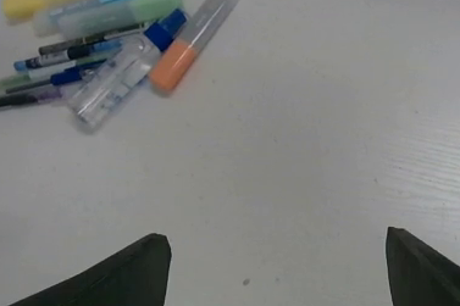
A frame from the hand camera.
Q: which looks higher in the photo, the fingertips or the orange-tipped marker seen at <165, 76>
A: the orange-tipped marker seen at <165, 76>
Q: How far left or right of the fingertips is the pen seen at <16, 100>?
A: left: 25.2 cm
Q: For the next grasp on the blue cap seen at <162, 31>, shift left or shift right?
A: left
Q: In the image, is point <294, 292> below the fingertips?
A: yes
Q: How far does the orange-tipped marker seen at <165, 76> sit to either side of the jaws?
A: left: 10.3 cm
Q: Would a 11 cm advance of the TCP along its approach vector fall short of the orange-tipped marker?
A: yes
